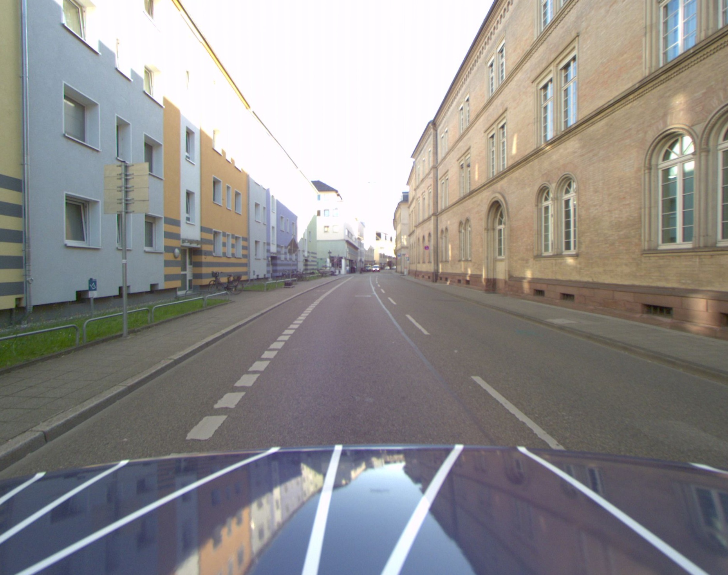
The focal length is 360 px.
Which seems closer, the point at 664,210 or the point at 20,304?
the point at 20,304

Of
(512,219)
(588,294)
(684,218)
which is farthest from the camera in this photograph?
(512,219)

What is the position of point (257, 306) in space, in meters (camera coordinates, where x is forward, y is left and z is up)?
(13.48, 4.11, -0.71)

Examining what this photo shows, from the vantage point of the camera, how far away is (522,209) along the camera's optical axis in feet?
51.0

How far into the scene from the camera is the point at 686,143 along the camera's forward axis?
27.2 feet

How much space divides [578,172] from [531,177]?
3191 mm

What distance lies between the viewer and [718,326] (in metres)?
7.46

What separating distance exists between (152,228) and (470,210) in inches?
698

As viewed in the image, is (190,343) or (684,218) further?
(684,218)

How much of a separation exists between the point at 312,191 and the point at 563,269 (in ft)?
128

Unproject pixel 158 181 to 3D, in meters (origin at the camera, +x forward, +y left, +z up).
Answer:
(12.48, 7.65, 3.95)

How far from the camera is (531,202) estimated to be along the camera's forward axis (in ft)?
48.5

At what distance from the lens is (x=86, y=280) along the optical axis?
914 centimetres

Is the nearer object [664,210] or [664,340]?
[664,340]

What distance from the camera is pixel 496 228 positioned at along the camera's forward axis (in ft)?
64.1

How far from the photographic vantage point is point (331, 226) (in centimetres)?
6549

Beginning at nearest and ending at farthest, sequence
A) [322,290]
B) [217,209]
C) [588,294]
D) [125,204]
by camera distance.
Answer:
[125,204]
[588,294]
[217,209]
[322,290]

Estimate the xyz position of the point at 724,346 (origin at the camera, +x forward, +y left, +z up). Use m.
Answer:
(7.28, -6.73, -1.07)

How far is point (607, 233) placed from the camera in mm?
10520

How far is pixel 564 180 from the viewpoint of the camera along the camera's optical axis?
12443mm

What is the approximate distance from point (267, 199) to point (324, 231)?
38.2 m

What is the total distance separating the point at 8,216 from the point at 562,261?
50.3ft

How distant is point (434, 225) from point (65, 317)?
89.4ft
